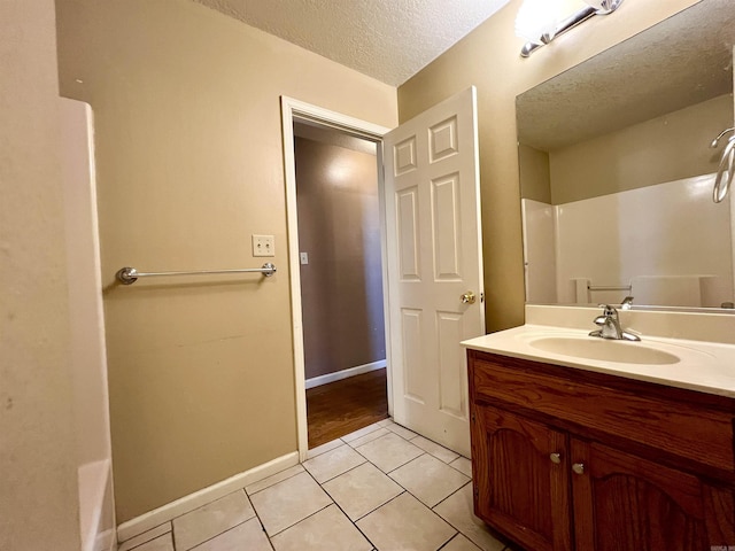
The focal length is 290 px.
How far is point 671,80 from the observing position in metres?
1.06

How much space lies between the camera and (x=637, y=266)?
113 cm

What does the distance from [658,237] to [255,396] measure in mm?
1833

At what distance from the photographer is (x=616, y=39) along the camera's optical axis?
115cm

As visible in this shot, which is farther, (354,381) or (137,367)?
(354,381)

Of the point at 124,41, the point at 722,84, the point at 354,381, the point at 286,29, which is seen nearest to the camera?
the point at 722,84

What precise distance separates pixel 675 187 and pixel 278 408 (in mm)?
1914

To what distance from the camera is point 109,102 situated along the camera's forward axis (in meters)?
1.16

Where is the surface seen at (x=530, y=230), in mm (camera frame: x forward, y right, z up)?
(1431, 792, 221)

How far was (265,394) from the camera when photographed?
4.88 ft

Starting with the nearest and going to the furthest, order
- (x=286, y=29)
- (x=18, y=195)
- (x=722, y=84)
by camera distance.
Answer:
(x=18, y=195)
(x=722, y=84)
(x=286, y=29)

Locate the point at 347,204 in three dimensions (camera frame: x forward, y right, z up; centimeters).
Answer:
(292, -20, 70)

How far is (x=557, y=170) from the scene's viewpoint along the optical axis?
4.41 feet

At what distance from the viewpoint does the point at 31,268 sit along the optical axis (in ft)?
1.33

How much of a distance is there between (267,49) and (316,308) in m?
1.92

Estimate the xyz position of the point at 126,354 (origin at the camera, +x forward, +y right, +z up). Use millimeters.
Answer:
(1171, -960, -314)

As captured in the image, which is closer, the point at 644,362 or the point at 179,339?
the point at 644,362

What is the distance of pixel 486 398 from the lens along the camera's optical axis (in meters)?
1.05

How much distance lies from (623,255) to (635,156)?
0.38 meters

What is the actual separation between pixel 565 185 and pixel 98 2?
6.78ft

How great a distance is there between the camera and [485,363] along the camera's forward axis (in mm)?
1053

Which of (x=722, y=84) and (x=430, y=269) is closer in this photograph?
(x=722, y=84)

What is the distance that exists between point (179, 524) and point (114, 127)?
1.62 m
